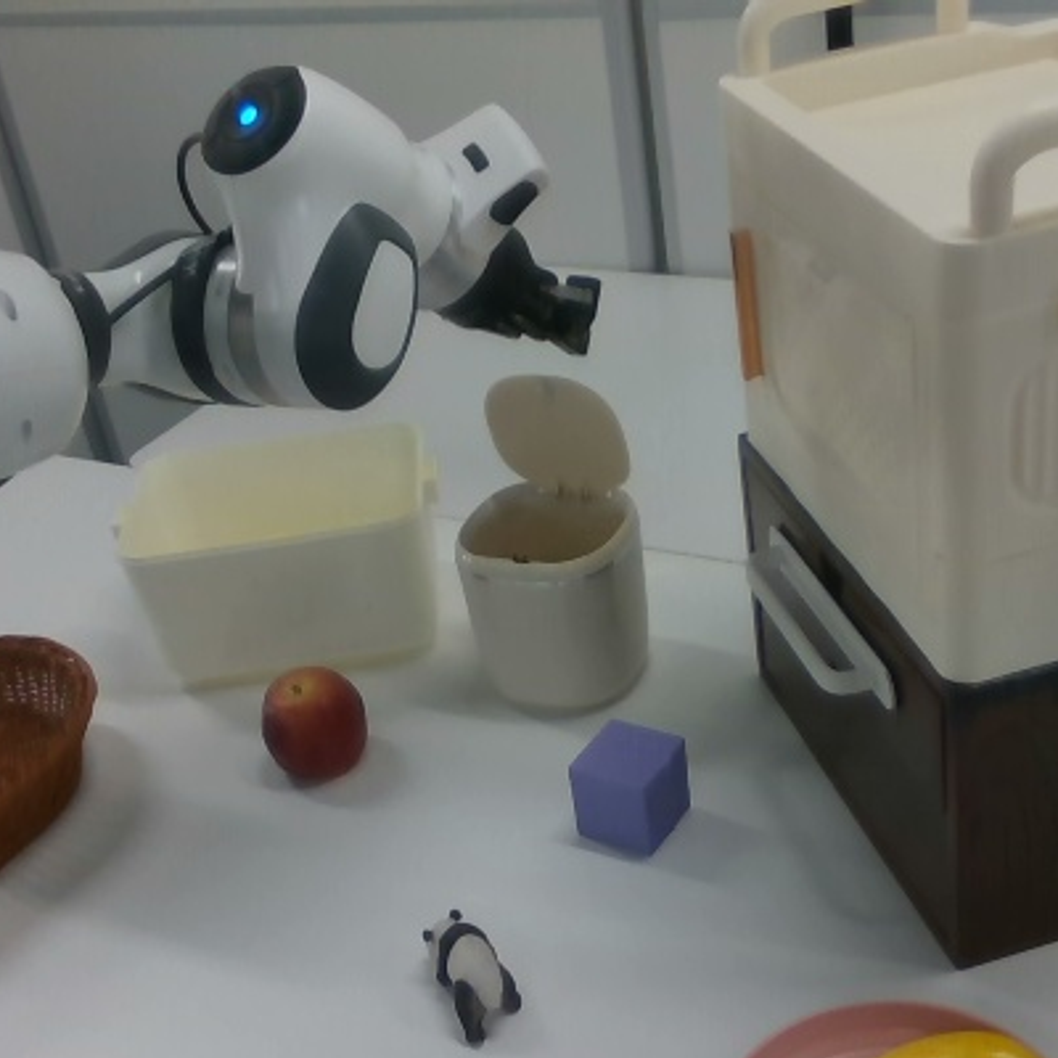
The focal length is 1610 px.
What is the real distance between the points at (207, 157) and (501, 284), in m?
0.214
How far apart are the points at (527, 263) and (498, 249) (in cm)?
3.4
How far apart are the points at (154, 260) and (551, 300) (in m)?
0.262
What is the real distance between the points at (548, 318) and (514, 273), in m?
0.081
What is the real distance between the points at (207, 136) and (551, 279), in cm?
26.2
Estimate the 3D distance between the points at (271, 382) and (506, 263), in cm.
19.9
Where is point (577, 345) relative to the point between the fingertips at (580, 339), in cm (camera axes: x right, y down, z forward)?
-0.2, 0.7, -1.6
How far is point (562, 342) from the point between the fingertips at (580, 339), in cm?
2.9
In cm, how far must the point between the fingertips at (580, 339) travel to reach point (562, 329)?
5.2
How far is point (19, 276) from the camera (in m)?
0.703
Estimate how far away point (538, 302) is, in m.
1.061
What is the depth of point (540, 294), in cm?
105.1
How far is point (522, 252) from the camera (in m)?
1.031
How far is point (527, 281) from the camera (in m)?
1.037
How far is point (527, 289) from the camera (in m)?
1.040
